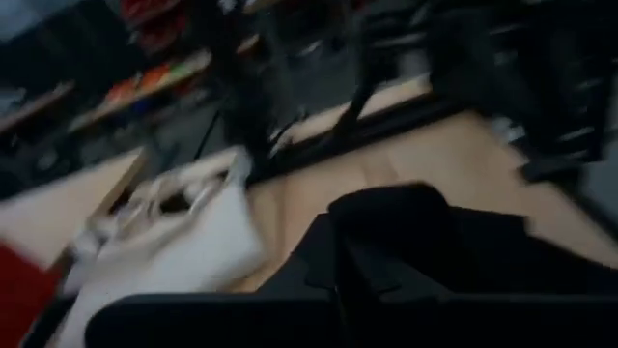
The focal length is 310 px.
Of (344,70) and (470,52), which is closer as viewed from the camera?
(470,52)

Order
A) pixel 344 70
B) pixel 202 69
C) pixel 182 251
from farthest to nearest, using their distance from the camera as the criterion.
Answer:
pixel 344 70, pixel 202 69, pixel 182 251

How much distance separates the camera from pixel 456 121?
0.495m

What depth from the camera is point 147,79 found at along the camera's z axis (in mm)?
2900

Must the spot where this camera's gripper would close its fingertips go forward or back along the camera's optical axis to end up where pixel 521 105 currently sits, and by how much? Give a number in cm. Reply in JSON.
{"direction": "forward", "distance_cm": 6.2}

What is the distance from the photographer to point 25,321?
43.7 cm

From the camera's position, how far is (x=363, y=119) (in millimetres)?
570

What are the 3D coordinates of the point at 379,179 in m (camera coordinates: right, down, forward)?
(0.101, 0.003, 0.463)

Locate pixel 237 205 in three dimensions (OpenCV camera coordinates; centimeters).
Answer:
(-11.9, 4.4, 49.9)

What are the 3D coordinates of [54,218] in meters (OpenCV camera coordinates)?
(-0.644, 0.104, 0.775)

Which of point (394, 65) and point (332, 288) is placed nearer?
point (332, 288)

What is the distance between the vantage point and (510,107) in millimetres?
177

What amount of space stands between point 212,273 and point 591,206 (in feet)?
1.389

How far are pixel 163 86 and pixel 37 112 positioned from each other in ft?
5.721

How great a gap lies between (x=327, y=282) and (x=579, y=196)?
1.225 feet

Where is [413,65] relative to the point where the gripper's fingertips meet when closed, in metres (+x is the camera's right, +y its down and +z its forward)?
(0.064, -0.100, 0.115)

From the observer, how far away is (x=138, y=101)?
2.729m

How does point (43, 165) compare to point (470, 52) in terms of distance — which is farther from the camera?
point (43, 165)

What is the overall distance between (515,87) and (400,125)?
34.7 cm

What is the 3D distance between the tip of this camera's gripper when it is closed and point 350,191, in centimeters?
36.1

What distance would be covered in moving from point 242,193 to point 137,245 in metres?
0.187

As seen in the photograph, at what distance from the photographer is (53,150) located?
3.324 metres

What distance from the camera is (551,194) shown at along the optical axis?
332mm

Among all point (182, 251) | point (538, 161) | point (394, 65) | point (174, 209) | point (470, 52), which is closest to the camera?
point (470, 52)

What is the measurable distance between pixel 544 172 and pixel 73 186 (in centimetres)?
114.1

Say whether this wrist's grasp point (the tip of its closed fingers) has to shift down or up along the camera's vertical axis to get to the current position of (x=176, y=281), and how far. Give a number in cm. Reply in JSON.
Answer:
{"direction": "down", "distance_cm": 12.0}

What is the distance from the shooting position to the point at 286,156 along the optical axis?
1.919 feet
